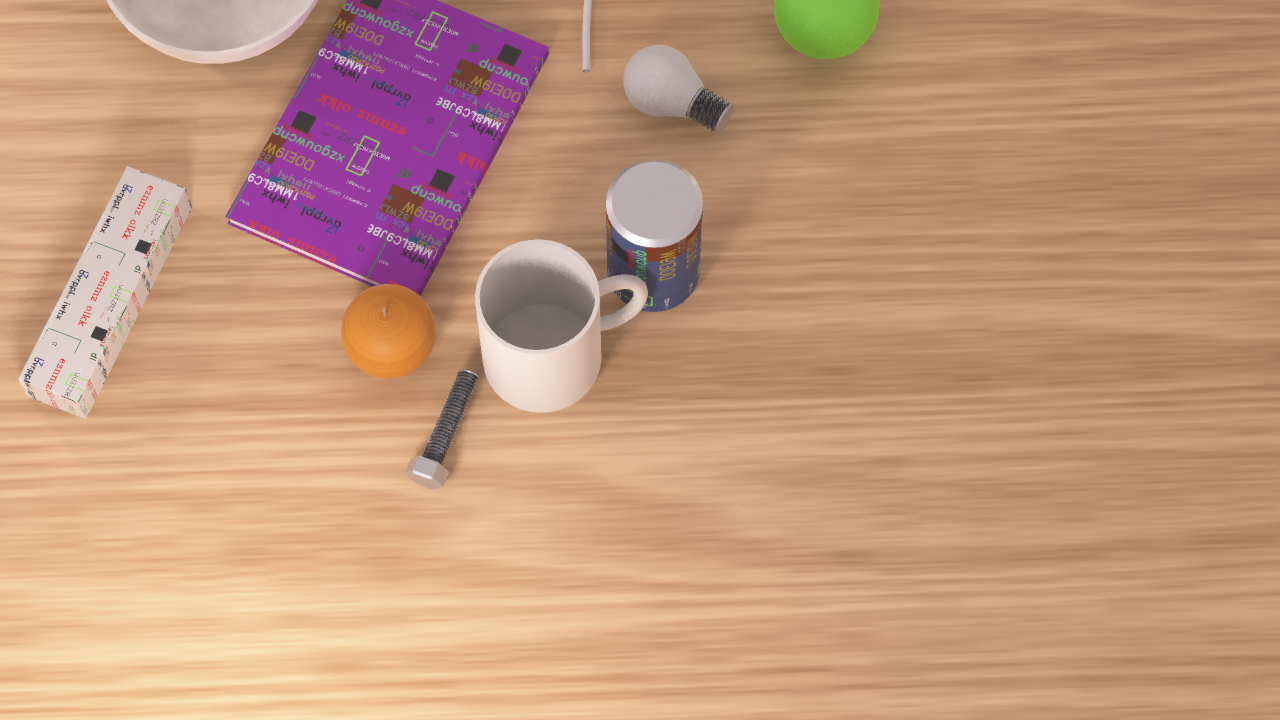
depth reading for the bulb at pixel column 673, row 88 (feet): 7.1
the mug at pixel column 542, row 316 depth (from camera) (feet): 7.1
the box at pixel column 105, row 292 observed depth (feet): 7.0
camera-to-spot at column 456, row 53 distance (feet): 7.3
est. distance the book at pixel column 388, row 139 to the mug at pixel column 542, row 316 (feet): 0.6
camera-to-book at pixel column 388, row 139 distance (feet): 7.2
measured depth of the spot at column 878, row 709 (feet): 6.7
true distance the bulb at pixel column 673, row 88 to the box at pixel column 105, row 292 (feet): 1.4
